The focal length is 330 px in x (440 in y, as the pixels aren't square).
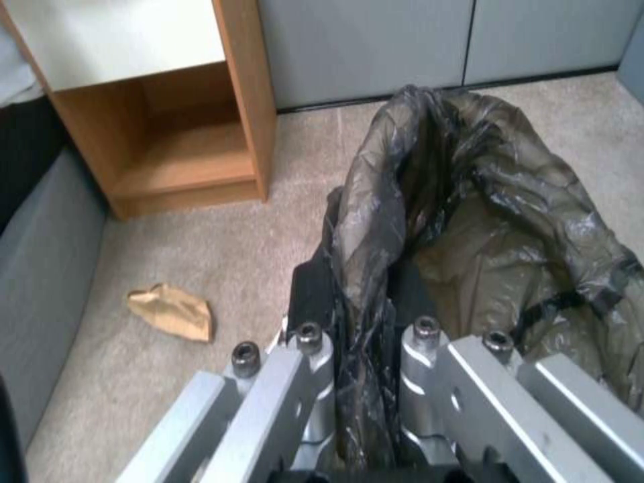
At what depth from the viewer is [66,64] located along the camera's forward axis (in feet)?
1.998

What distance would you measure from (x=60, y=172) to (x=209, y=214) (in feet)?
1.012

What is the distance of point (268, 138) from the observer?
2.896 feet

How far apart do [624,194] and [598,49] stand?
0.422 metres

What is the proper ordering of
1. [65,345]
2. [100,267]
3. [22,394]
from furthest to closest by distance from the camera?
1. [100,267]
2. [65,345]
3. [22,394]

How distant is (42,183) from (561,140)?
117.3cm

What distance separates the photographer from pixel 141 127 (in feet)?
3.103

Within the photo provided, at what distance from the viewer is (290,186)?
859 mm

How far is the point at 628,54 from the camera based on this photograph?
0.885 meters

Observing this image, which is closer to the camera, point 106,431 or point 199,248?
point 106,431

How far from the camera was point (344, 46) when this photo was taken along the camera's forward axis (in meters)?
0.939

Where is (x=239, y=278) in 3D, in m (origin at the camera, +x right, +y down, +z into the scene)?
(-0.172, 0.050, 0.711)

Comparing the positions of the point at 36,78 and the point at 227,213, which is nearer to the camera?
the point at 36,78

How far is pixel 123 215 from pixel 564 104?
1.203 metres

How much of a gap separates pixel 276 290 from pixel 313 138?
423 millimetres

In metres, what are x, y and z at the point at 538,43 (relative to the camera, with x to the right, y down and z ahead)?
(0.615, -0.431, 0.925)

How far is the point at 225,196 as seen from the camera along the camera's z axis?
2.772 ft

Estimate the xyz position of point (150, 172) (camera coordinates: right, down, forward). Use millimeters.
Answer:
(-440, -147, 856)

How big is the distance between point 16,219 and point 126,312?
226 millimetres

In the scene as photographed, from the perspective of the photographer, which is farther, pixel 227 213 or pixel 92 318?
pixel 227 213

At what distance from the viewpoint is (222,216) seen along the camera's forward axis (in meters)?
0.825

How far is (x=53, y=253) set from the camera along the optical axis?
0.651 m

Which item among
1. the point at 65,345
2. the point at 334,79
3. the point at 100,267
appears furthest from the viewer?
the point at 334,79
